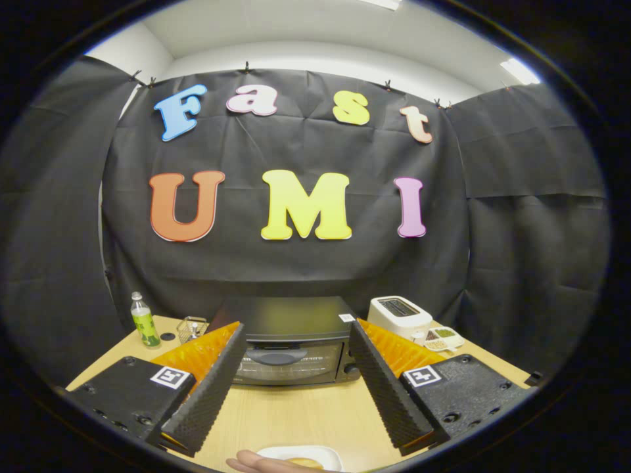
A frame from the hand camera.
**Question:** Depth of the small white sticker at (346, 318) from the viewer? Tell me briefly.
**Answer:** Close to 17.9 inches.

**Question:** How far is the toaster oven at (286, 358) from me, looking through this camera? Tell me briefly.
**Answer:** Around 12.6 inches.

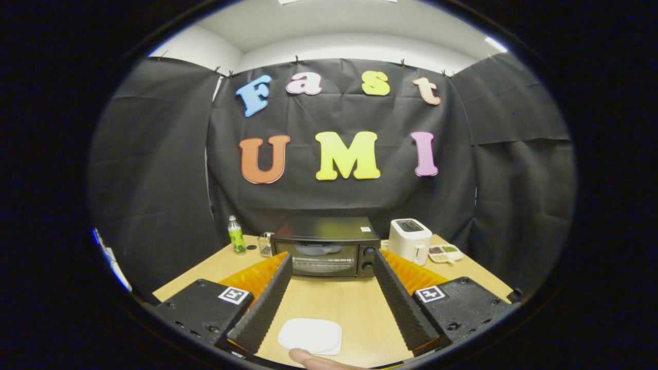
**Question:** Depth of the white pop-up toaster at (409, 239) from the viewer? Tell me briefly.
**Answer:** Close to 19.8 inches.

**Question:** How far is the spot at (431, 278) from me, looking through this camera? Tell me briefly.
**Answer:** Around 3.2 inches.

